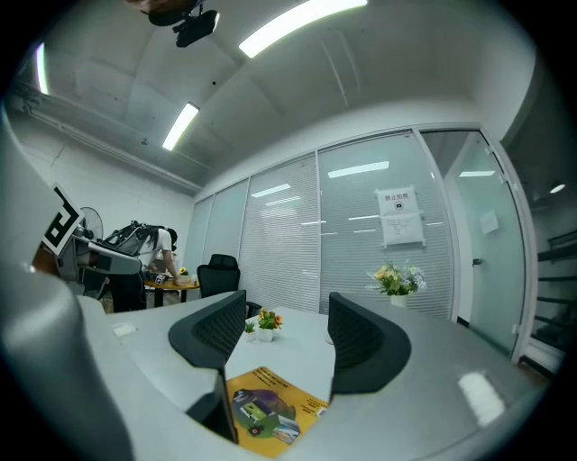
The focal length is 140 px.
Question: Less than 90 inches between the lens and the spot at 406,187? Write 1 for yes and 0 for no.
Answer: 1

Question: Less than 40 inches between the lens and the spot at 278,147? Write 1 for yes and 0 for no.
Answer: 0

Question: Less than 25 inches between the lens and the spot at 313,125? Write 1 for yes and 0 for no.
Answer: 0

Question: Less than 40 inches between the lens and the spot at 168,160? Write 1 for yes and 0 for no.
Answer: 0

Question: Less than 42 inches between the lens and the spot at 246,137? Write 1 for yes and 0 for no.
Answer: 0

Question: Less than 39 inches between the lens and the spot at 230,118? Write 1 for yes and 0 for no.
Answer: 0

